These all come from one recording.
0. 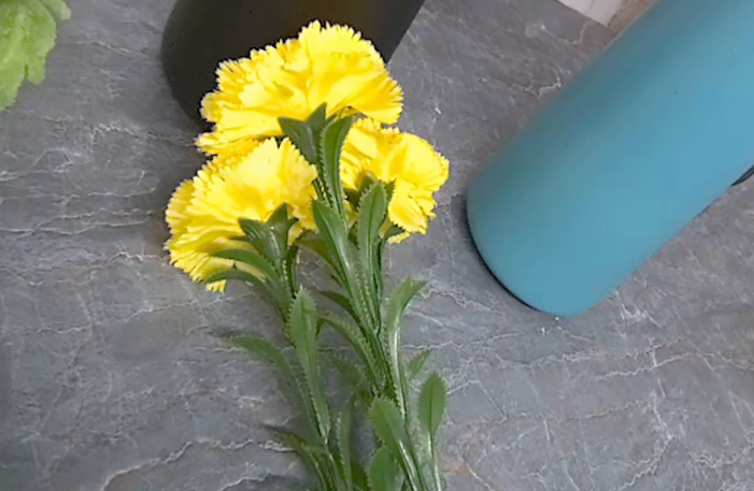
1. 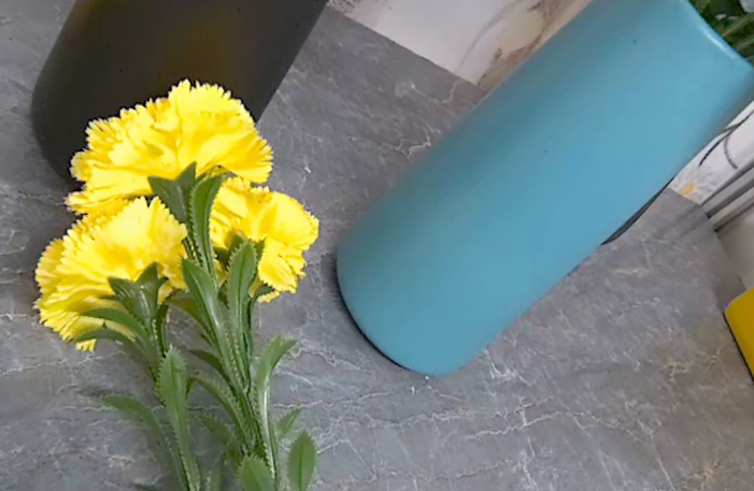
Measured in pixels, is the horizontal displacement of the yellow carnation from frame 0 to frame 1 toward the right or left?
Left.
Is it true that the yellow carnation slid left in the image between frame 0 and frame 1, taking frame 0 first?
Yes.
